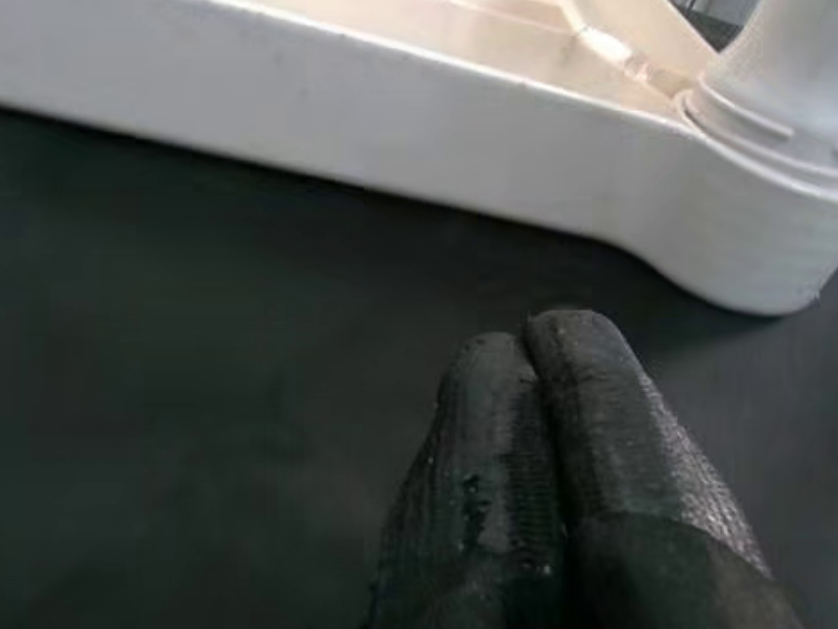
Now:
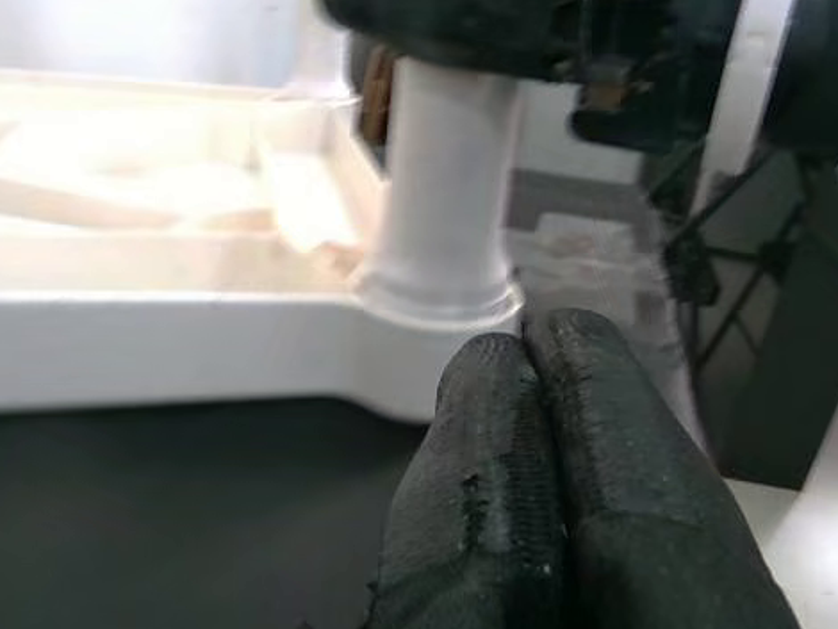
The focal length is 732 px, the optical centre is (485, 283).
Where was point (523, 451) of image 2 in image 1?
on the gripper
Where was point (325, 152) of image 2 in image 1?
out of view
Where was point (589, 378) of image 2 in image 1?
on the gripper
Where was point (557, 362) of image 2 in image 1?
on the gripper
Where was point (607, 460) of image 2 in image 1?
on the gripper
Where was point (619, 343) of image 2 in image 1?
on the gripper
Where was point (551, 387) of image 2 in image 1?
on the gripper
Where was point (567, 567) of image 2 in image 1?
on the gripper
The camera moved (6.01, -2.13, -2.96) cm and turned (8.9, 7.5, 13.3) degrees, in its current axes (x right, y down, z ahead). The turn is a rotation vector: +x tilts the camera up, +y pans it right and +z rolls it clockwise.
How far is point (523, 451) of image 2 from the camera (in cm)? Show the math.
Match in image 1: it moves with the camera, so can't triangulate
Depth ≈ 6.7 cm
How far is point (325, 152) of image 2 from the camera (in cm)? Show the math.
Match in image 1: out of view, so can't triangulate
Depth ≈ 44.2 cm
